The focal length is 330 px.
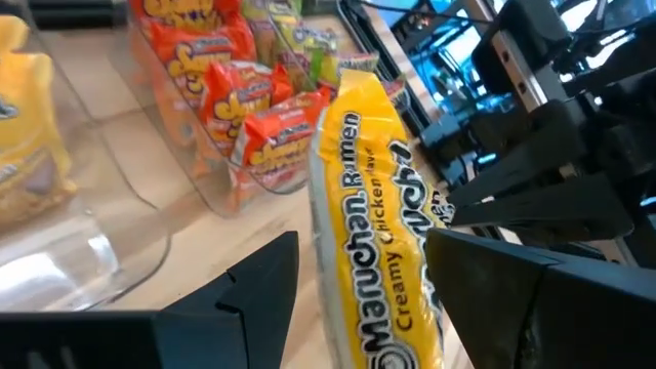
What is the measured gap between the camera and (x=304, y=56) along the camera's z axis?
441 mm

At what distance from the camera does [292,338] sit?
1.196ft

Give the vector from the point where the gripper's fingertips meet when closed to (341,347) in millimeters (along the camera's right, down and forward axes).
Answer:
(-6, 37, 6)

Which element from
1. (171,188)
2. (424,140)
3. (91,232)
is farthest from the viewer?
(424,140)

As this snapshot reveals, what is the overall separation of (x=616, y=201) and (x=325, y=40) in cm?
41.8

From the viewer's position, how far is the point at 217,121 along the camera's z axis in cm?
32.1

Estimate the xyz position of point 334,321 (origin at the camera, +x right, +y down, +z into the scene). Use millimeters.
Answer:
(1, 47, 117)

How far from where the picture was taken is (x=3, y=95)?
0.623ft

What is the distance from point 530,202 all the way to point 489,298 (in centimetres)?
11.5

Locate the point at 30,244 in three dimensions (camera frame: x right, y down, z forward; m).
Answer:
(-0.230, 0.043, 0.251)

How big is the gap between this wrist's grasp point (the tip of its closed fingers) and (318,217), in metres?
0.026

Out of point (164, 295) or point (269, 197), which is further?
point (269, 197)

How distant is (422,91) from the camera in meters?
0.831

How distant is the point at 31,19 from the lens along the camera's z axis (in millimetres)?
303

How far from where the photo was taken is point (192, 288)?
12.44 inches

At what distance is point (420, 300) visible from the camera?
11.7 cm

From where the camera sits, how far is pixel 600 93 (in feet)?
0.547

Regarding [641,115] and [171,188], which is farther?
[171,188]

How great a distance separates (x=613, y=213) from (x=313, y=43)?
40.3 cm

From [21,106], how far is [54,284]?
13.7 centimetres

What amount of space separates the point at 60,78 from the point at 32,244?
0.159 metres

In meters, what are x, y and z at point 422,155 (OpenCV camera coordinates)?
(0.200, -0.071, 0.725)

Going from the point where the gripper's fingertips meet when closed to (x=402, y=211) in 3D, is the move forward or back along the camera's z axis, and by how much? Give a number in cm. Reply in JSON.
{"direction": "forward", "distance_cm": 2.4}

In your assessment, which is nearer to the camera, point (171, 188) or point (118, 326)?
point (118, 326)

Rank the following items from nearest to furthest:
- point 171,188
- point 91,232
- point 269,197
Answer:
1. point 91,232
2. point 171,188
3. point 269,197

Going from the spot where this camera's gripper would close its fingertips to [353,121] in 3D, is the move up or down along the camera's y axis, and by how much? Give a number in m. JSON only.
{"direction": "up", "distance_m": 0.048}

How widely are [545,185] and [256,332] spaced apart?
16.4 centimetres
